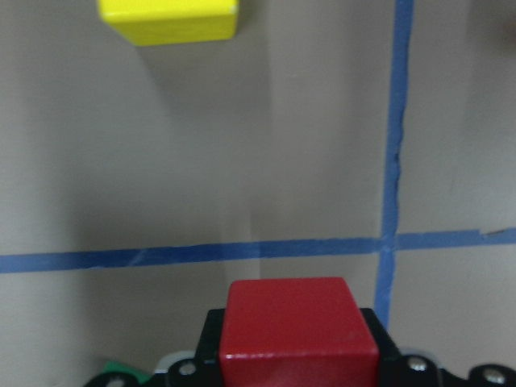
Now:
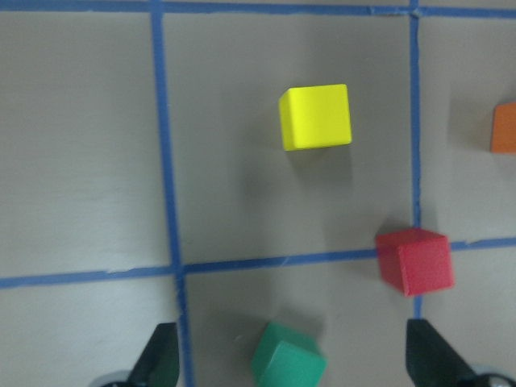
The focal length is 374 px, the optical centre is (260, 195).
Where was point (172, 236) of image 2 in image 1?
out of view
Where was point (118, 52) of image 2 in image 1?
out of view
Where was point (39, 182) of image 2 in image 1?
out of view
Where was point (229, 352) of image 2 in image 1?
out of view
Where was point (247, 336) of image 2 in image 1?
out of view
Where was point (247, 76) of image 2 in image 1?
out of view
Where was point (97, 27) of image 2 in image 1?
out of view
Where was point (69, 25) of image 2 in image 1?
out of view
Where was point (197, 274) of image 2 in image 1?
out of view
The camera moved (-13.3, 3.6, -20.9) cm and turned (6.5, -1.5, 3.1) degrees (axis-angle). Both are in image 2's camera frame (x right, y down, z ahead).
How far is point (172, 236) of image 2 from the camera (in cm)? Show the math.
Same point in image 1: out of view, so can't triangulate
Estimated depth ≈ 39.8 cm
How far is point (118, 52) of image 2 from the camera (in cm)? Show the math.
Same point in image 1: out of view, so can't triangulate
Estimated depth ≈ 38.0 cm
